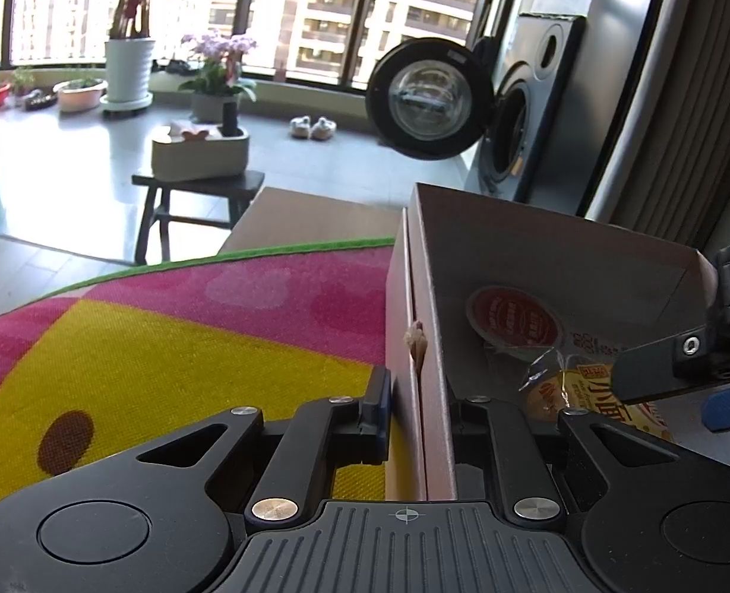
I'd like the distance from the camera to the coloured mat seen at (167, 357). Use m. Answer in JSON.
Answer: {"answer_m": 0.182}
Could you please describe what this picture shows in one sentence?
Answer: A black two-fingered gripper is at the side of an open box holding a packaged item, beside a colourful cloth surface, in a bright room with potted plants, a small stool and a front-loading machine with its door open.
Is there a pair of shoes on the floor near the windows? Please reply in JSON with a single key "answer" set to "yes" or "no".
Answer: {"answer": "yes"}
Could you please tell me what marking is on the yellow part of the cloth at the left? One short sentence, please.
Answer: It has a dark brown oval spot on it.
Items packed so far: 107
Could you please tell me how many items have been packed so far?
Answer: 107 items
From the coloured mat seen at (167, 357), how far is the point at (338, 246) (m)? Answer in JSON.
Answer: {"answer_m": 0.138}
